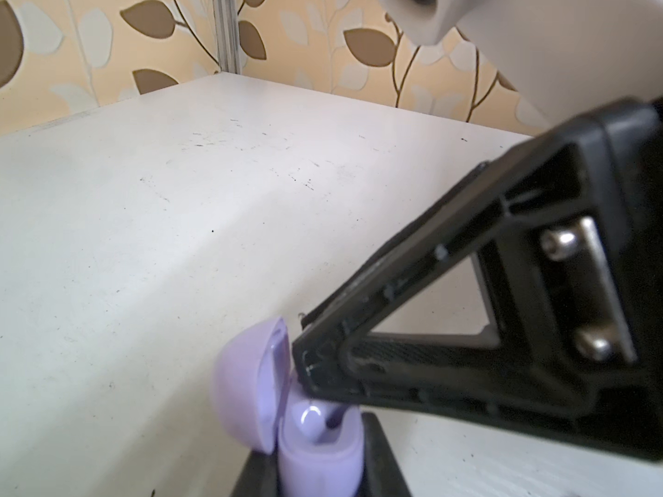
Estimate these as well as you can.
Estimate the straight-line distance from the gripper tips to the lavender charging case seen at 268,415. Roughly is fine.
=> 2 centimeters
